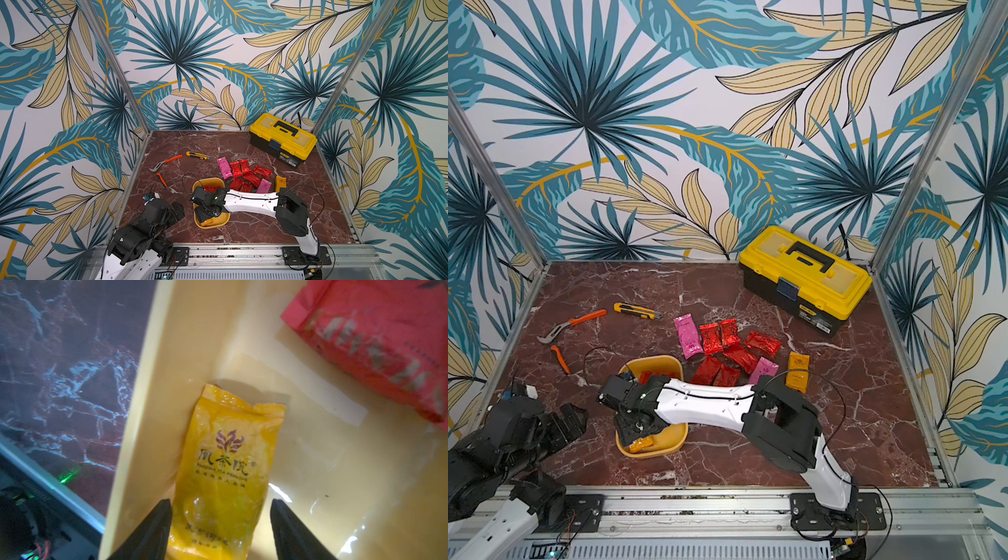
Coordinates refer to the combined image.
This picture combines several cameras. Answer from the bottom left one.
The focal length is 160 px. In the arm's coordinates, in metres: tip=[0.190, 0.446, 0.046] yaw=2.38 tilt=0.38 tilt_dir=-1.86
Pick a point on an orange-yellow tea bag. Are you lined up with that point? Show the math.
Orange-yellow tea bag: at (230, 454)
Going straight down, the gripper lands at: (220, 507)
Gap right in the image ≈ 0.005 m
Gap up in the image ≈ 0.031 m
Image right, in the arm's axes = (cos(yaw), sin(yaw)) = (cos(2.38), sin(2.38)) = (-0.724, 0.690)
Image up, in the arm's axes = (-sin(yaw), cos(yaw)) = (-0.690, -0.724)
Move = gap right × image right + gap up × image up = 0.005 × (-0.724, 0.690) + 0.031 × (-0.690, -0.724) = (-0.025, -0.019) m
Target = tip + move = (0.190, 0.446) + (-0.025, -0.019) = (0.165, 0.427) m
Length of the move = √((-0.025)² + (-0.019)²) = 0.031 m
Lined up (within 0.02 m)? 0.031 ≥ 0.02, so no
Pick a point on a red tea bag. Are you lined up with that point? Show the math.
Red tea bag: at (375, 340)
Going straight down, the gripper lands at: (220, 507)
Gap right in the image ≈ 0.068 m
Gap up in the image ≈ 0.085 m
Image right, in the arm's axes = (cos(yaw), sin(yaw)) = (cos(2.38), sin(2.38)) = (-0.724, 0.690)
Image up, in the arm's axes = (-sin(yaw), cos(yaw)) = (-0.690, -0.724)
Move = gap right × image right + gap up × image up = 0.068 × (-0.724, 0.690) + 0.085 × (-0.690, -0.724) = (-0.108, -0.015) m
Target = tip + move = (0.190, 0.446) + (-0.108, -0.015) = (0.082, 0.431) m
Length of the move = √((-0.108)² + (-0.015)²) = 0.109 m
Lined up (within 0.02 m)? 0.109 ≥ 0.02, so no
